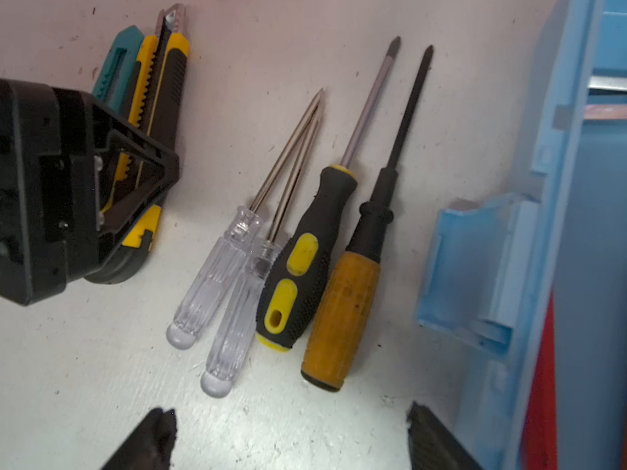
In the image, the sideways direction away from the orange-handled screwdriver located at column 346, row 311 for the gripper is left.
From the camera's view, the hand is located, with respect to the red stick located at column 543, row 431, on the left.
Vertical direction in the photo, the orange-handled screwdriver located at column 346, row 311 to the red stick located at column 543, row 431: down.
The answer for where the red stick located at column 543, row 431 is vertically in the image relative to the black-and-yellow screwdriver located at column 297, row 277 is down.
